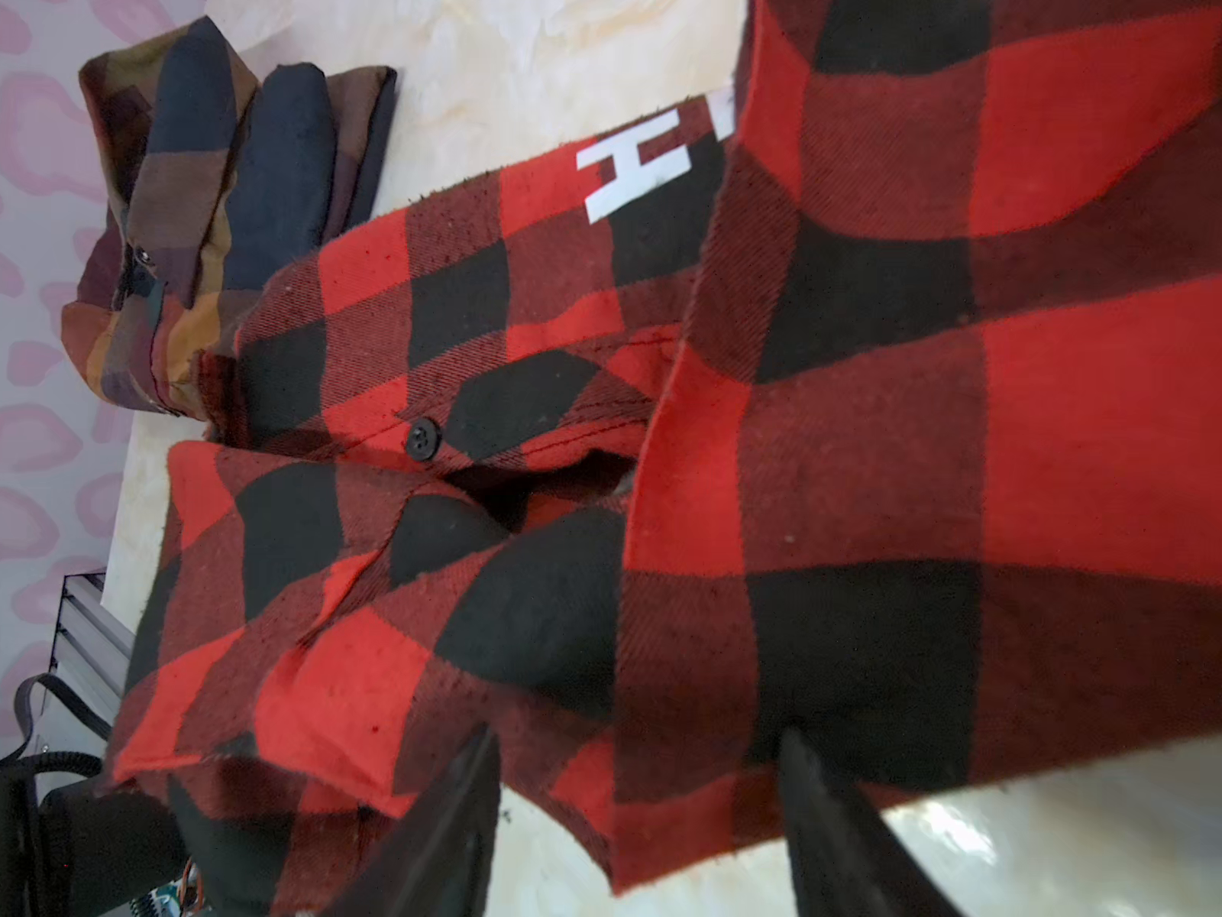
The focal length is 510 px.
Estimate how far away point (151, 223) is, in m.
0.298
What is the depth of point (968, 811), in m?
0.132
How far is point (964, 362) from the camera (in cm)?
9.2
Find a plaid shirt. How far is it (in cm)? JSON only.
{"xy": [879, 437], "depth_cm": 9.0}
